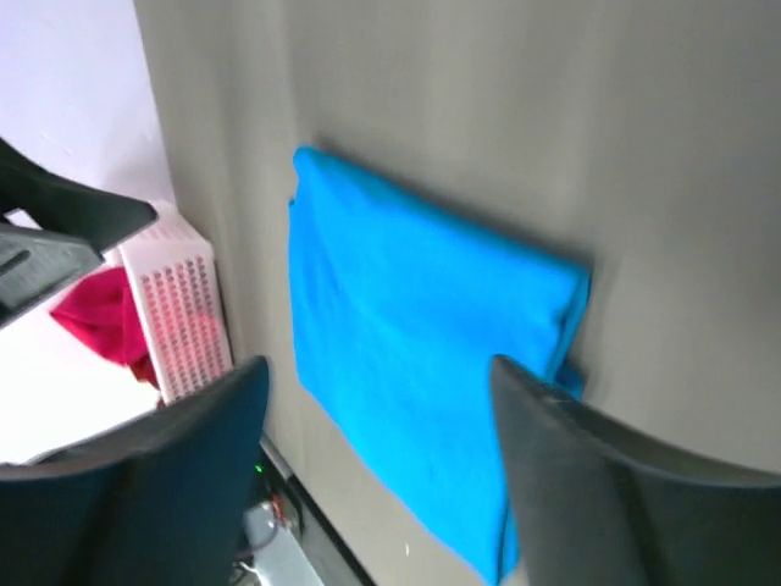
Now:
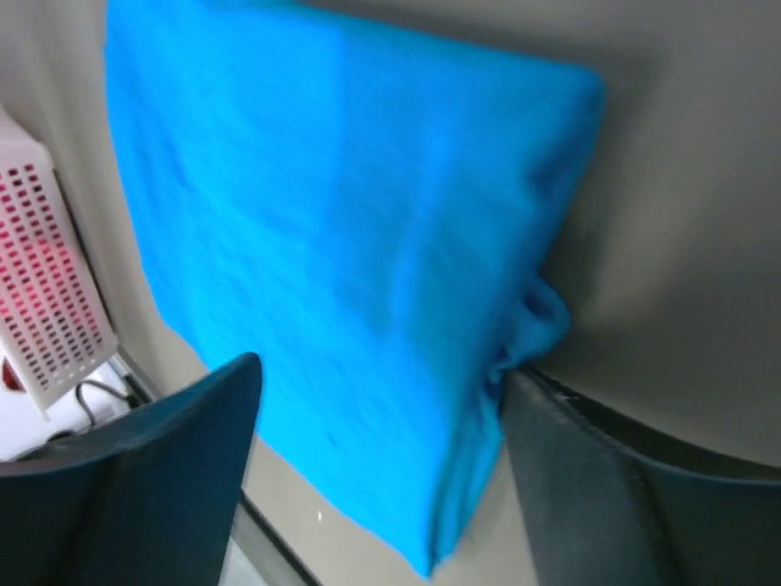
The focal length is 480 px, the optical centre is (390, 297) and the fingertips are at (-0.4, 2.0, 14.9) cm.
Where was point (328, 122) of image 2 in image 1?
[439, 275]
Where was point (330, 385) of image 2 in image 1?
[433, 434]
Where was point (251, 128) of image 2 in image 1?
[392, 272]
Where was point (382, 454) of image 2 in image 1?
[466, 480]
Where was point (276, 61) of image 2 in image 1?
[410, 237]
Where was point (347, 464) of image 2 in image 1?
[440, 490]
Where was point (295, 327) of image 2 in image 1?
[412, 395]
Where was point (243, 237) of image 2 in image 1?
[380, 336]
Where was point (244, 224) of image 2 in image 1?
[381, 328]
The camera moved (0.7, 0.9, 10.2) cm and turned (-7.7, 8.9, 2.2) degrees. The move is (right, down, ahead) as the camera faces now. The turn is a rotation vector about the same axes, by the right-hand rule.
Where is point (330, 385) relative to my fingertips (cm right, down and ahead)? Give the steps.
Match in image 1: (433, 434)
Lens distortion: small, but there's too little parallax to triangulate reliably
Estimated depth ≈ 18.5 cm
Right of the camera = (x - centre x) * depth / focal length = (330 - 390) * 18.5 / 480 = -2.3 cm
Down from the camera = (y - centre y) * depth / focal length = (385 - 297) * 18.5 / 480 = 3.4 cm
From the fingertips = (right, down, depth) - fingertips = (-2.3, 3.4, 18.5) - (-0.4, 2.0, 14.9) = (-1.9, 1.4, 3.6) cm
Is that point where the fingertips would close? no
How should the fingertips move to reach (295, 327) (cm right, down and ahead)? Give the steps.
Match in image 1: (412, 395)
Lens distortion: small
Corrected for the turn = (412, 395) rotated by (7.7, -8.9, -2.2) degrees = (340, 330)
Parallax in x = 340 - 295 = 45 px
Pixels from centre = 340 - 390 = -50 px
Depth = (focal length * move right - pixels from centre * move ahead) / parallax = (480 * 0.7 - (-50) * 10.2) / 45 = (336 - (-510)) / 45 = 846 / 45 = 18.8 cm
Right of the camera = (x - centre x) * depth / focal length = (295 - 390) * 18.8 / 480 = -3.7 cm
Down from the camera = (y - centre y) * depth / focal length = (327 - 297) * 18.8 / 480 = 1.2 cm
From the fingertips = (right, down, depth) - fingertips = (-3.7, 1.2, 18.8) - (-0.4, 2.0, 14.9) = (-3.3, -0.8, 3.9) cm
Is that point where the fingertips would close? no
